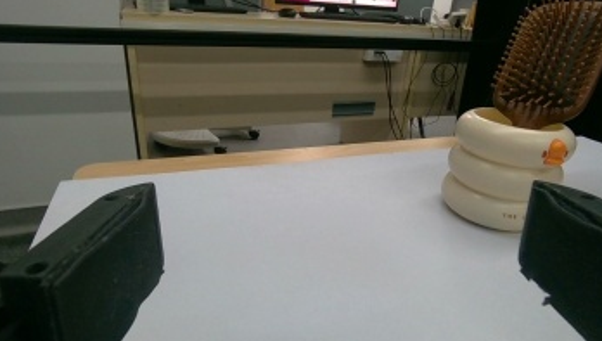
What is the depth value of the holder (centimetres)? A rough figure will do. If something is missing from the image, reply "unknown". 33 cm
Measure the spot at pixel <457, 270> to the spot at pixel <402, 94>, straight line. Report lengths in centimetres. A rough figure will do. 150 cm
